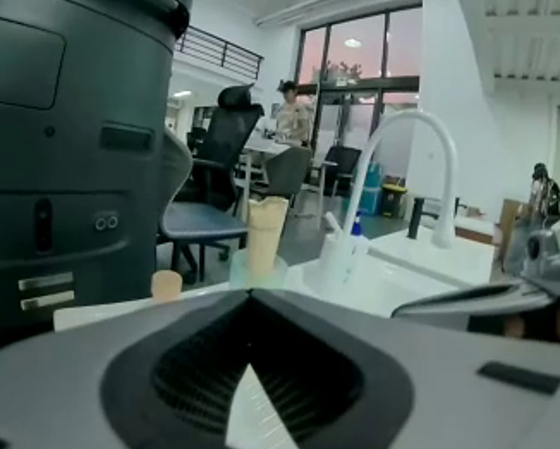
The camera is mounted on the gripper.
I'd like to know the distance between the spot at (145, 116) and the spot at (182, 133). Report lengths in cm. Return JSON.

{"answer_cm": 546.3}

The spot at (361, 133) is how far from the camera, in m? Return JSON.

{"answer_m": 5.087}

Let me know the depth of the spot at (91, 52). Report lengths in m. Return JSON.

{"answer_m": 0.284}

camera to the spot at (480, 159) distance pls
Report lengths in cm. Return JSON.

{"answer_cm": 349.1}

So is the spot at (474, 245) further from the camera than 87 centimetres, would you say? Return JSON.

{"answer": true}

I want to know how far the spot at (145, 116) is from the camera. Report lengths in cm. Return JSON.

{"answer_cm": 42.0}

